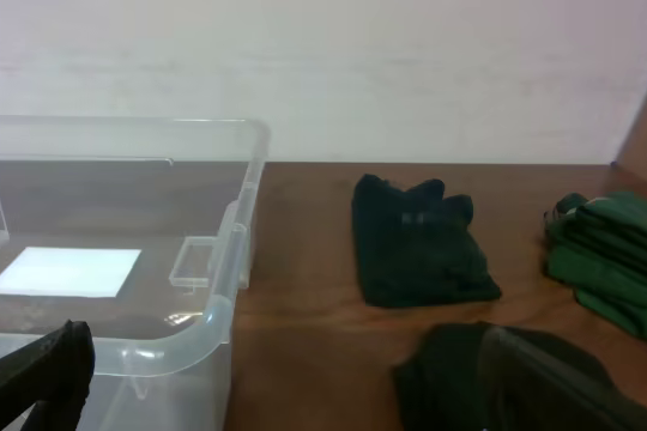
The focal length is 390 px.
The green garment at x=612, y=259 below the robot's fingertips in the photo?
no
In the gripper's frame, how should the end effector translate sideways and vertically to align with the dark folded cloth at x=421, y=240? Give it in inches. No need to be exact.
5 in to the right and 4 in down
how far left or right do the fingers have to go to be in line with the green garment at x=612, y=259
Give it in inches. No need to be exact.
11 in to the right
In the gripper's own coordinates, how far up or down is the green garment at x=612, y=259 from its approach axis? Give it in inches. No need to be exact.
4 in down
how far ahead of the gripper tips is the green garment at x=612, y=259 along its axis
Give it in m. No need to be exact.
about 0.22 m
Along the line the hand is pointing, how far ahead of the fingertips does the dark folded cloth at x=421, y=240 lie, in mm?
about 257 mm
